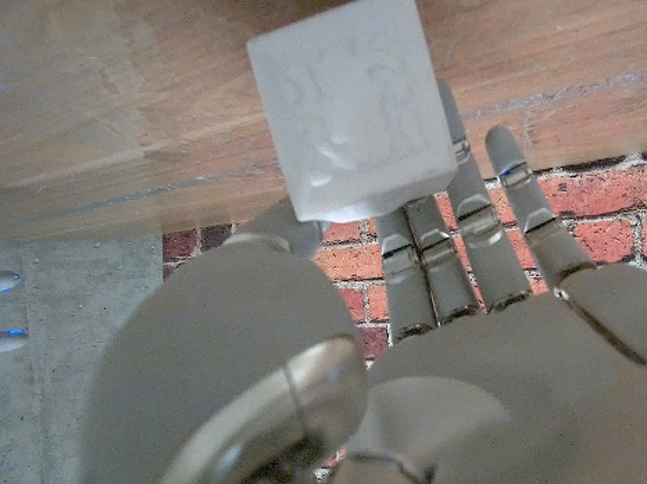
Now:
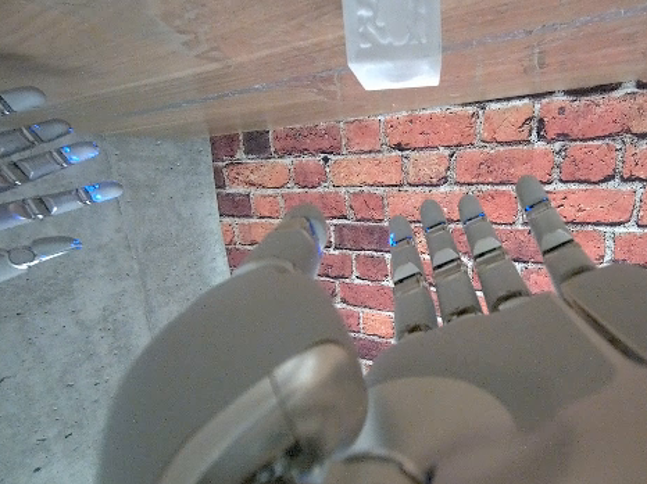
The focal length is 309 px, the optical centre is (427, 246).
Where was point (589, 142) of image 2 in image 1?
[599, 219]
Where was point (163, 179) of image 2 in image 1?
[96, 287]
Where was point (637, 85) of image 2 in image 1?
[643, 156]
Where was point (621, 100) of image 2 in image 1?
[627, 173]
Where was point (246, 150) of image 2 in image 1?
[204, 247]
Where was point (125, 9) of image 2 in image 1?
out of view
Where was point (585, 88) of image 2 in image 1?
[585, 162]
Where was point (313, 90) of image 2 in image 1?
[274, 179]
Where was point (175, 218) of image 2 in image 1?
[107, 333]
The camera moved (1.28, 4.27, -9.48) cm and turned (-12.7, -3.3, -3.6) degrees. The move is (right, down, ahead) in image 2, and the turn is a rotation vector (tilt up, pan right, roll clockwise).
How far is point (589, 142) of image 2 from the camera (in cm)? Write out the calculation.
Same point in image 1: (599, 219)
Lens distortion: small, but non-square pixels can throw off triangulation
Estimated depth ≈ 52.4 cm
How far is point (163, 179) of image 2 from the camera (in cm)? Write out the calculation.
Same point in image 1: (96, 287)
Lens distortion: small
With the camera's turn undone = (96, 287) rotated by (12.7, 3.3, 3.6) degrees = (132, 199)
Disparity in x = 132 - 163 = -31 px
Pixels from centre = 132 - 427 = -295 px
Depth = (focal length × move right - pixels from centre × move ahead) / disparity = (309 × 1.28 - (-295) × (-9.48)) / (-31) = (395.52 - 2796.6) / (-31) = -2401.08 / (-31) = 77.5 cm
